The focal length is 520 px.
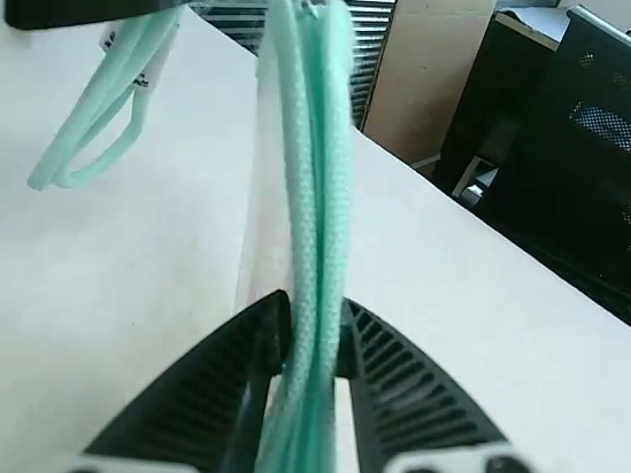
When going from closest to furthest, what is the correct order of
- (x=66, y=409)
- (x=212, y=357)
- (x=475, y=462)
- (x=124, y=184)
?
(x=475, y=462), (x=212, y=357), (x=66, y=409), (x=124, y=184)

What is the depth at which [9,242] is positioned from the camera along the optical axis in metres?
0.303

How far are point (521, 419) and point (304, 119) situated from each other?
0.272 metres

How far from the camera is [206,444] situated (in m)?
0.087

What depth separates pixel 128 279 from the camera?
0.309m

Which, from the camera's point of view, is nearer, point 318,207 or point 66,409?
point 318,207

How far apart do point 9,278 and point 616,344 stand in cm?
41.7

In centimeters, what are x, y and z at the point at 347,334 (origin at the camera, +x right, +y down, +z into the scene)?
(0.8, 2.3, 12.3)

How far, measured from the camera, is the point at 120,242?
0.327 m

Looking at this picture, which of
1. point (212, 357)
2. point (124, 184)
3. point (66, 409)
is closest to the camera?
point (212, 357)

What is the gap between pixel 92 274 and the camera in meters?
0.304

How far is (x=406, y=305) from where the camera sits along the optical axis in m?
0.356

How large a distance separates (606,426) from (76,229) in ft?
1.186

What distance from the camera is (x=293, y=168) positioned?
12.8 centimetres

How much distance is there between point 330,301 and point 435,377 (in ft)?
0.103

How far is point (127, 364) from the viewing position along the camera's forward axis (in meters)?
0.272

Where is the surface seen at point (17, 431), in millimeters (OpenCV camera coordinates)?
(-132, 86, 236)

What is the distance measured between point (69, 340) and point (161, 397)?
201mm

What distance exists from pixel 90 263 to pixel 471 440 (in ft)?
0.896

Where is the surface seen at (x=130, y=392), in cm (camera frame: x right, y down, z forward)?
(-9.2, 7.7, 26.3)

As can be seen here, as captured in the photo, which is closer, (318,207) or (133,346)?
(318,207)

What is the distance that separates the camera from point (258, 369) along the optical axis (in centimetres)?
10.7

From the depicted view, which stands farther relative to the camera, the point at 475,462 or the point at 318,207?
the point at 318,207
